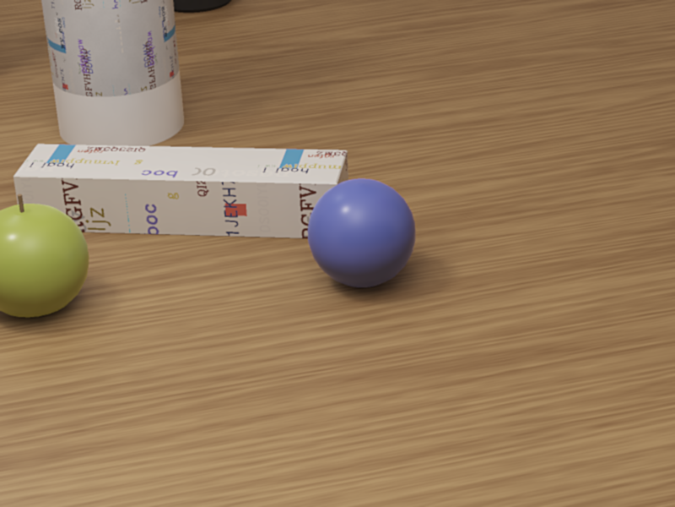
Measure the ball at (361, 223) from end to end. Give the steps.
Actual size: about 5.9 cm
Edges: (361, 179), (361, 286)
Apparent size = 286 - 179 = 107 px
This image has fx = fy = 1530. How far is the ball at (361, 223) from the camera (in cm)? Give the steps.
Distance from the camera = focal length * actual size / apparent size = 1530 * 5.9 / 107 = 84.4 cm
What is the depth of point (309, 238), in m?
0.85
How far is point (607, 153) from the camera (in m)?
1.01
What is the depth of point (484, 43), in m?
1.20
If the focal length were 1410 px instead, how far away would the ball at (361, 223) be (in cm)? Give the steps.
Distance from the camera = focal length * actual size / apparent size = 1410 * 5.9 / 107 = 77.7 cm
